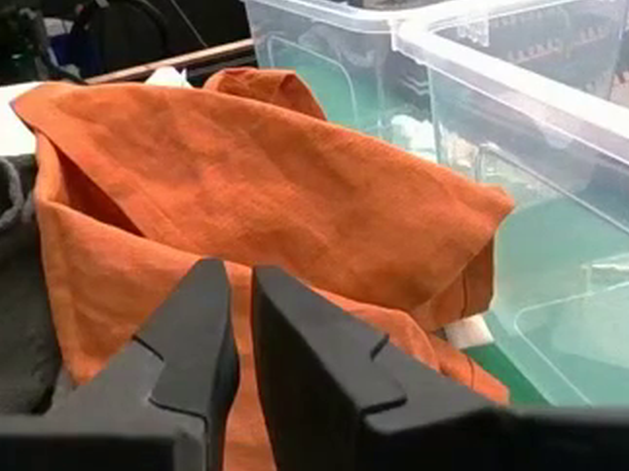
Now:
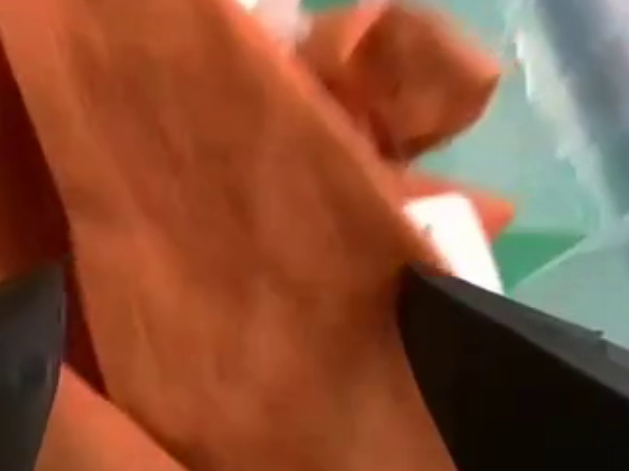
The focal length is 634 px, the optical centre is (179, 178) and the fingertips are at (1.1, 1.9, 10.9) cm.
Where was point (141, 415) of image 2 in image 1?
[182, 247]
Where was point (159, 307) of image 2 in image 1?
[165, 204]
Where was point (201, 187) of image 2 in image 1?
[162, 150]
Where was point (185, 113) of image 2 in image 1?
[143, 131]
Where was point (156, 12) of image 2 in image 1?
[117, 106]
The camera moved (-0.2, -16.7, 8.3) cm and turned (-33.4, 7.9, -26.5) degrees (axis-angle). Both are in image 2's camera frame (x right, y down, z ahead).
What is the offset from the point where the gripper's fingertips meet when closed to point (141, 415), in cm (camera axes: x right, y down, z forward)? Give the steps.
Same point in image 1: (182, 247)
Lens distortion: small
With the camera's turn undone = (182, 247) rotated by (33.4, -7.9, 26.5) degrees = (149, -164)
Parallax in y = -164 − 415 = -579 px
Pixels from centre = -164 − 178 = -342 px
Depth = (focal length × move down − pixels from centre × move ahead) ÷ parallax = (634 × (-16.7) − (-342) × 8.3) ÷ (-579) = (-10587.8 − (-2838.6)) ÷ (-579) = -7749.2 ÷ (-579) = 13.4 cm
Right of the camera = (x − centre x) × depth ÷ focal length = (141 − 179) × 13.4 ÷ 634 = -0.8 cm
Down from the camera = (y − centre y) × depth ÷ focal length = (415 − 178) × 13.4 ÷ 634 = 5.0 cm
Offset = (right, down, depth) − fingertips = (-0.8, 5.0, 13.4) − (1.1, 1.9, 10.9) = (-1.9, 3.1, 2.5) cm
Would the fingertips close on that exact spot? no
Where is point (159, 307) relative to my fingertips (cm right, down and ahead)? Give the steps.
Same point in image 1: (165, 204)
Lens distortion: small
With the camera's turn undone = (165, 204) rotated by (33.4, -7.9, 26.5) degrees = (153, -226)
Parallax in y = -226 − 307 = -533 px
Pixels from centre = -226 − 178 = -404 px
Depth = (focal length × move down − pixels from centre × move ahead) ÷ parallax = (634 × (-16.7) − (-404) × 8.3) ÷ (-533) = (-10587.8 − (-3353.2)) ÷ (-533) = -7234.6 ÷ (-533) = 13.6 cm
Right of the camera = (x − centre x) × depth ÷ focal length = (159 − 179) × 13.6 ÷ 634 = -0.4 cm
Down from the camera = (y − centre y) × depth ÷ focal length = (307 − 178) × 13.6 ÷ 634 = 2.8 cm
Offset = (right, down, depth) − fingertips = (-0.4, 2.8, 13.6) − (1.1, 1.9, 10.9) = (-1.5, 0.9, 2.7) cm
Would the fingertips close on that exact spot? no
